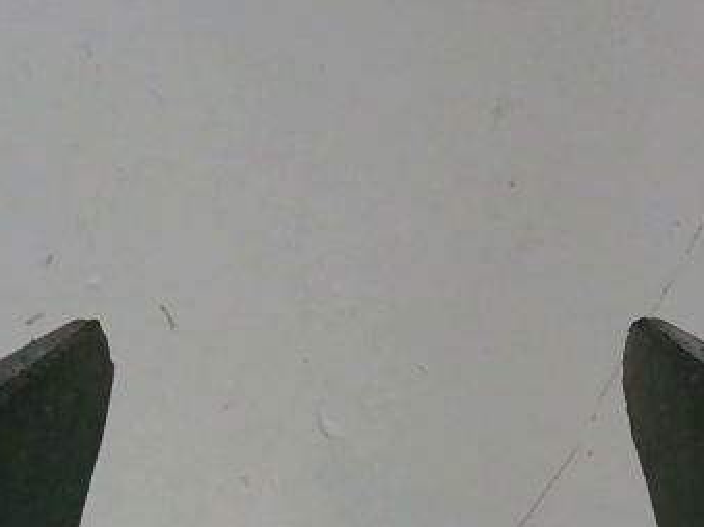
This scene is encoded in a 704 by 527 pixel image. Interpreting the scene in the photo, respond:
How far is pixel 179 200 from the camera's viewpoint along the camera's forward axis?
0.244m

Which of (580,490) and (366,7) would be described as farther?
(580,490)

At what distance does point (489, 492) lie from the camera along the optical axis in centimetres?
26.3

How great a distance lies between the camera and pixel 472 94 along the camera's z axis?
238 millimetres

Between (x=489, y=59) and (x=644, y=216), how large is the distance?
0.061 m

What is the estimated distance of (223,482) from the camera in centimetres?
26.3

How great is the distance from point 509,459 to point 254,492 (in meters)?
0.075

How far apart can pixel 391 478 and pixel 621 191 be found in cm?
10.5

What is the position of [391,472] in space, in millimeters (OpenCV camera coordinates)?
(12, 61, 262)

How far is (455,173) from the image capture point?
0.242m

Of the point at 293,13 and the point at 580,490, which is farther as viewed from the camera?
the point at 580,490

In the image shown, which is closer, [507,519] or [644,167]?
[644,167]

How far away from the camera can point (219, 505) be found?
264 millimetres

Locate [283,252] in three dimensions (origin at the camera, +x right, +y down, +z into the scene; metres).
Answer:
(-0.019, -0.003, 0.247)

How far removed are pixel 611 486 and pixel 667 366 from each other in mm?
147

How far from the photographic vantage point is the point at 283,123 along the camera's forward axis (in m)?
0.240

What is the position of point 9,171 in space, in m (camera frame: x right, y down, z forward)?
(-0.093, -0.025, 0.243)

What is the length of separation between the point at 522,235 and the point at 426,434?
64mm

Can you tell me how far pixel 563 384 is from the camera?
25.6cm

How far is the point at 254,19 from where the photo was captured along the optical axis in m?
0.234
